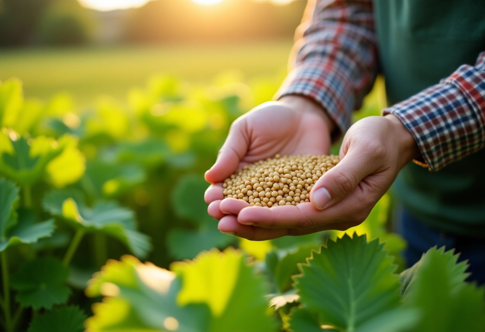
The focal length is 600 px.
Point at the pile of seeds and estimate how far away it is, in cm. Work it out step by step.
Location: (278, 179)
Edges: (223, 192), (338, 162)
Size in pixels = √((338 − 223)² + (192 − 162)²) = 119 px
Physical size ≈ 10.1 cm
Distance from the camera = focal length × physical size ÷ size in pixels = 600 × 10.1 ÷ 119 = 50.9 cm
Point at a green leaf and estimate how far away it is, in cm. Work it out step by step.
Location: (98, 218)
Edges: (45, 195), (150, 244)
Size in pixels = √((150 − 45)² + (244 − 195)²) = 116 px
Physical size ≈ 11.2 cm
Distance from the camera = focal length × physical size ÷ size in pixels = 600 × 11.2 ÷ 116 = 57.9 cm
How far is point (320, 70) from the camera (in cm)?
59.9
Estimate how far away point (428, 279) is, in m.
0.337
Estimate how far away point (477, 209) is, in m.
0.571
